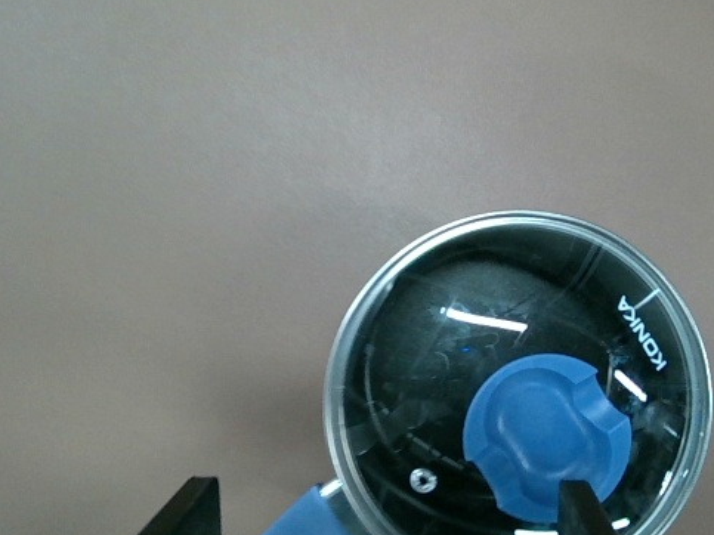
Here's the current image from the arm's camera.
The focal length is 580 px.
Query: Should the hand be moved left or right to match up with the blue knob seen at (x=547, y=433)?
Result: Right.
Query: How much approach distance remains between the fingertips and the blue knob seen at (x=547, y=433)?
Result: 48 millimetres.
